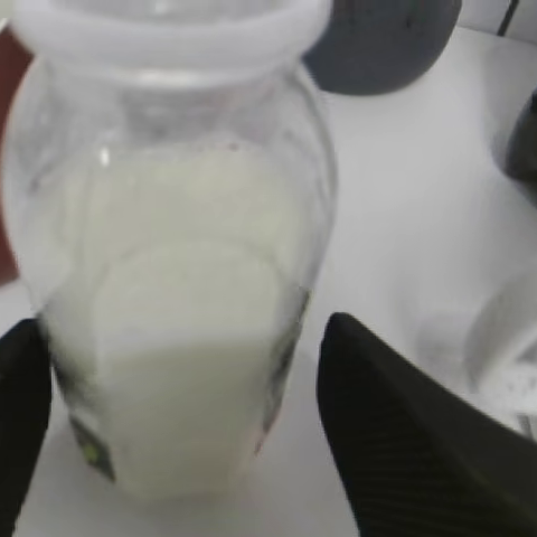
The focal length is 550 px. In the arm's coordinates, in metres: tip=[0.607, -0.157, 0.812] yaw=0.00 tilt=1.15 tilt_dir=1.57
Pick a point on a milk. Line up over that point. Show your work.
Milk: at (169, 324)
Where the gripper would land: (187, 442)
Gap right in the picture: about -0.003 m
Gap up in the picture: about -0.013 m, after correcting for the viewing angle (in raw pixels, the point is above the landing spot)
Picture right, in the arm's axes = (cos(yaw), sin(yaw)) = (cos(0.00), sin(0.00)) = (1.000, 0.000)
Picture up, in the arm's axes = (-sin(yaw), cos(yaw)) = (0.000, 1.000)
Move = gap right * picture right + gap up * picture up = -0.003 * (1.000, 0.000) + (-0.013) * (0.000, 1.000) = (-0.003, -0.013) m
Target = tip + move = (0.607, -0.157) + (-0.003, -0.013) = (0.604, -0.170) m
Length of the move = sqrt((-0.003)^2 + (-0.013)^2) = 0.013 m
Already lined up (within 0.02 m)? 0.013 < 0.02, so yes
